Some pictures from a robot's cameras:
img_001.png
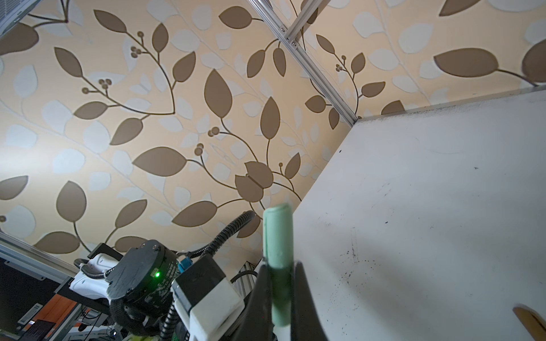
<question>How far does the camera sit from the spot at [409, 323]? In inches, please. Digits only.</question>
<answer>11.7</answer>
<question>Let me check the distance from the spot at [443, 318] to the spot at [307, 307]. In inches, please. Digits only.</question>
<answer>13.5</answer>
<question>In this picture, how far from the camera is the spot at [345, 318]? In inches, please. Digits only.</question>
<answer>14.6</answer>
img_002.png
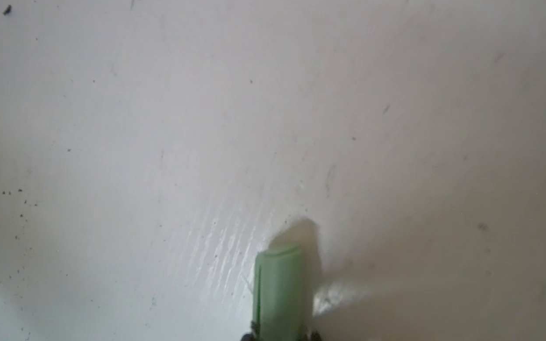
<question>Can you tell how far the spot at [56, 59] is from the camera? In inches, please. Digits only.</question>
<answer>5.2</answer>
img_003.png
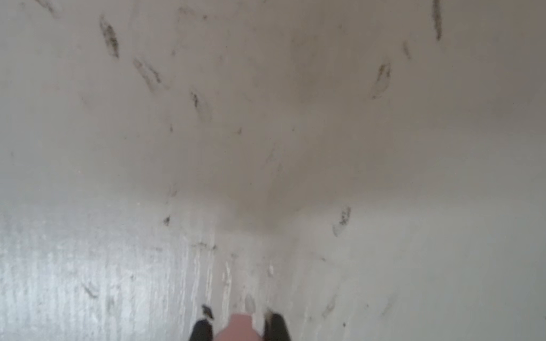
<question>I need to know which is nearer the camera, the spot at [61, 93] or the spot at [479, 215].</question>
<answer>spot at [61, 93]</answer>
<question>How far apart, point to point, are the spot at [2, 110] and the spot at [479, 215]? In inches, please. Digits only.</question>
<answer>6.3</answer>
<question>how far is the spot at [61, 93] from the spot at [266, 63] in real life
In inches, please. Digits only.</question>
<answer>2.4</answer>
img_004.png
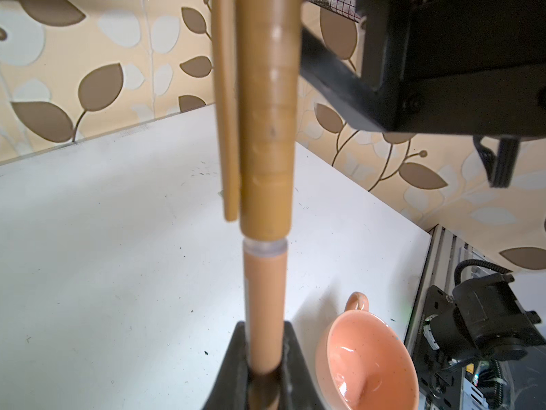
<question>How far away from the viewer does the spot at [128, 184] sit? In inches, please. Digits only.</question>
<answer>17.3</answer>
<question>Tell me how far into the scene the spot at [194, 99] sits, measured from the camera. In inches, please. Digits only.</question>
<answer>27.1</answer>
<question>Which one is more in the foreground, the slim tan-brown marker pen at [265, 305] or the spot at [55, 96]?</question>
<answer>slim tan-brown marker pen at [265, 305]</answer>
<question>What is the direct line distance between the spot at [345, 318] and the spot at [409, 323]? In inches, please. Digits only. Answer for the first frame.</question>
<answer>4.5</answer>
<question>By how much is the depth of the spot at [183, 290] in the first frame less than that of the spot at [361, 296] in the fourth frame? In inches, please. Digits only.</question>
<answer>8.2</answer>
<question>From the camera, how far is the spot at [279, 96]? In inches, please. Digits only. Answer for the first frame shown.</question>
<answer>30.2</answer>
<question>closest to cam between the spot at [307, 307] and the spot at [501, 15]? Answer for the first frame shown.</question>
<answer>spot at [307, 307]</answer>
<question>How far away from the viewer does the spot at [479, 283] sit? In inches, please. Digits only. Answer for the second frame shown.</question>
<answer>2.8</answer>
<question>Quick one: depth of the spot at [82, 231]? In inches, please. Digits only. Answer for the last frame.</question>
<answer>14.0</answer>
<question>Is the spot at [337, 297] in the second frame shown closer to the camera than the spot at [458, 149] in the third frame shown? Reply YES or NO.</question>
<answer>YES</answer>
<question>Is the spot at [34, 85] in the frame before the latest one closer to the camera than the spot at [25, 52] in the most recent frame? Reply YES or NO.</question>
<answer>YES</answer>
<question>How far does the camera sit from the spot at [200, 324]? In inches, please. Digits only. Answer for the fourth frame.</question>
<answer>12.6</answer>
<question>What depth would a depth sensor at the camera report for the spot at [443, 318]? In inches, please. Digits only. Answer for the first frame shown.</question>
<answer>10.7</answer>
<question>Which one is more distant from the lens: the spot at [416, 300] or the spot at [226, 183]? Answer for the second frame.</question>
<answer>spot at [226, 183]</answer>
